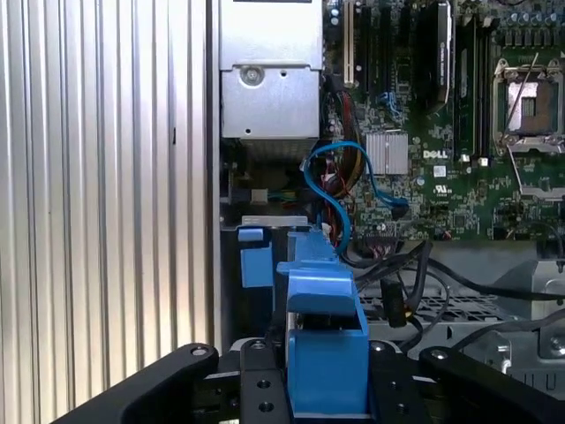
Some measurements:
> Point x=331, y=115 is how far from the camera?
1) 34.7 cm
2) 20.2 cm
1
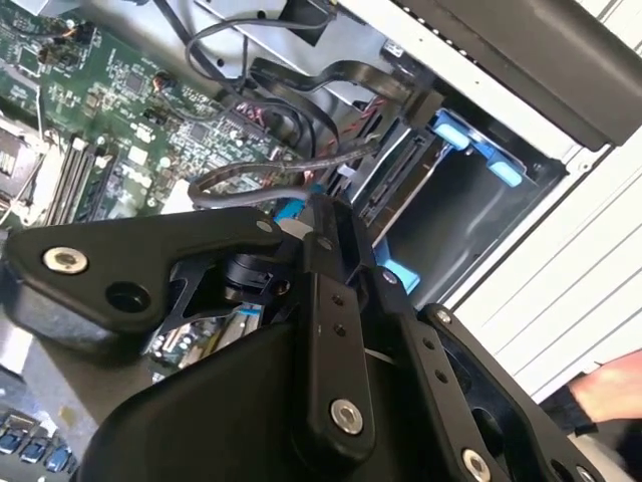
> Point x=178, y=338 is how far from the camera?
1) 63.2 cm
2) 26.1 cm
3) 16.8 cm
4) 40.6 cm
4
